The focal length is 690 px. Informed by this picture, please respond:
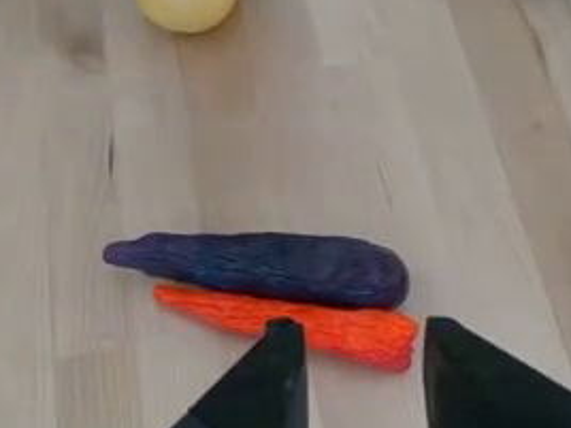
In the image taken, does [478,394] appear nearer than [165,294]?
Yes

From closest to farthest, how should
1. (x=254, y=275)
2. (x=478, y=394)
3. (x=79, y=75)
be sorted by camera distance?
(x=478, y=394) < (x=254, y=275) < (x=79, y=75)

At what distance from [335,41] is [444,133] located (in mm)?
100

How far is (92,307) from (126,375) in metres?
0.05

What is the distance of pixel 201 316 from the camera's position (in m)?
0.38

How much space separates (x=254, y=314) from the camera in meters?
0.38

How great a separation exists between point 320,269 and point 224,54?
0.596 feet

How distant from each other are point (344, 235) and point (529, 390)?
334 mm

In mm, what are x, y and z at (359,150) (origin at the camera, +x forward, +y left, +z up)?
(435, -47, 40)

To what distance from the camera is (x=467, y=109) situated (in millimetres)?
445

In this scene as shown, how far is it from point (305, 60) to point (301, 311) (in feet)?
0.60

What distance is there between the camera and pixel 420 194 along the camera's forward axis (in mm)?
422

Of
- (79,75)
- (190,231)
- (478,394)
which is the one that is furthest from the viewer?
(79,75)

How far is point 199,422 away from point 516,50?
0.45m

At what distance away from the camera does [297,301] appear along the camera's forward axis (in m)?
0.38

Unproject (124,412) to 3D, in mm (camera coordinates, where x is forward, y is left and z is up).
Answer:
(373, 89, -110)

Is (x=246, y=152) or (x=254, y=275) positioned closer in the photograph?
(x=254, y=275)

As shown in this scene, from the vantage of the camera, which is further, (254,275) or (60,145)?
(60,145)

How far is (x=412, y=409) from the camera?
369 millimetres

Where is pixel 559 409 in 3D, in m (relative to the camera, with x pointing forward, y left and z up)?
(0.073, -0.030, -0.021)

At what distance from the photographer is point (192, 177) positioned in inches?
16.97

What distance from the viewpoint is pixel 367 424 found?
0.37 meters

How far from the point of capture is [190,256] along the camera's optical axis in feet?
1.24
